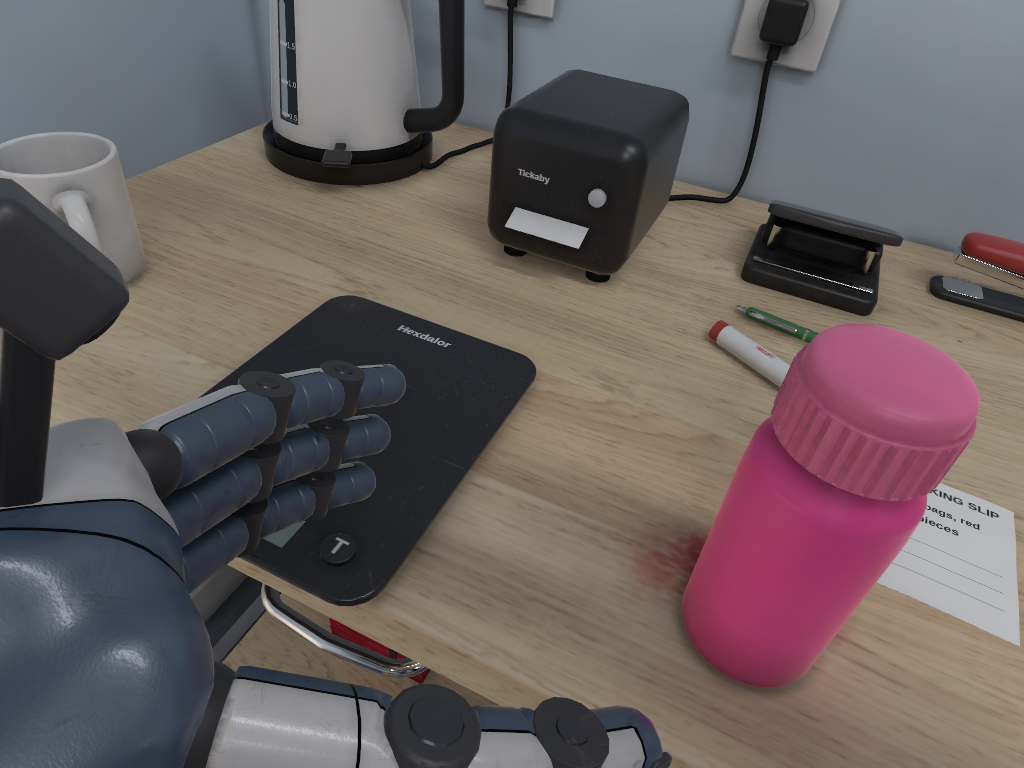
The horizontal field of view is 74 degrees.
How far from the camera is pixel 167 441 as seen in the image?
173 millimetres

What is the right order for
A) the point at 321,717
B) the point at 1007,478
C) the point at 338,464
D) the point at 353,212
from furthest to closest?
the point at 353,212 > the point at 1007,478 > the point at 338,464 > the point at 321,717

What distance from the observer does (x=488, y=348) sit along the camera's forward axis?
47.6 cm

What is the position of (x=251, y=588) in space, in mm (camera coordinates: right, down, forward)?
(-502, 394, 1311)

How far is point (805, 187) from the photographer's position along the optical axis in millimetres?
731

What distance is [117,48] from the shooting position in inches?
29.41

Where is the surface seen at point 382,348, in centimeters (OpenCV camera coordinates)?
(-8.8, -2.4, 46.5)

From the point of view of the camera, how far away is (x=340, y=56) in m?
0.631

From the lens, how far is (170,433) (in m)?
0.176

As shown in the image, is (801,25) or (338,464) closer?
(338,464)

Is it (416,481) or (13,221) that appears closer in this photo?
(13,221)

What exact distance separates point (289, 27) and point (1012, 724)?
2.375ft

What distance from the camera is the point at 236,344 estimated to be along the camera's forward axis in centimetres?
48.3

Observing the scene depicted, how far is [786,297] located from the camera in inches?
23.67

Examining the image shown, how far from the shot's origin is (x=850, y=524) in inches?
9.63

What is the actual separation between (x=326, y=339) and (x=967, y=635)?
41.4 cm

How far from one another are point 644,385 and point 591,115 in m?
0.218

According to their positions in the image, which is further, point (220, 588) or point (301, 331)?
point (220, 588)

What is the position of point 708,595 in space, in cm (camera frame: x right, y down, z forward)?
(9.0, 9.7, 31.2)

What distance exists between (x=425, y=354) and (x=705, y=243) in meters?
0.342

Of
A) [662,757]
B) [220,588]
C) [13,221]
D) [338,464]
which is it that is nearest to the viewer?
[13,221]

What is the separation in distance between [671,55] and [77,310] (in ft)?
2.380

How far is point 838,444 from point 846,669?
165mm
